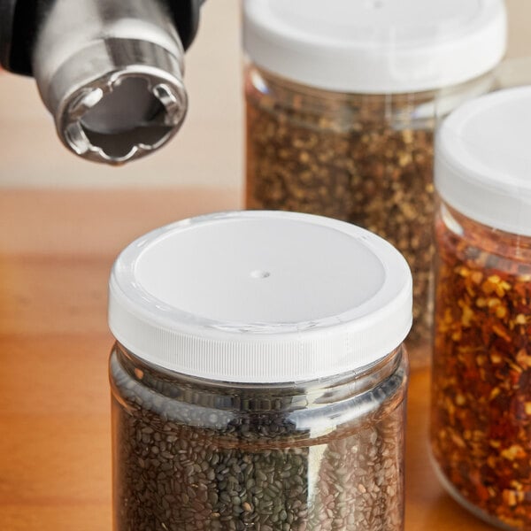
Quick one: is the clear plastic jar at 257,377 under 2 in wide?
No
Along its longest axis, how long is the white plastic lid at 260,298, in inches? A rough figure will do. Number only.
3
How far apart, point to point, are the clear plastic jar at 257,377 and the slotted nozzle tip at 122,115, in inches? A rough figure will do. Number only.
4
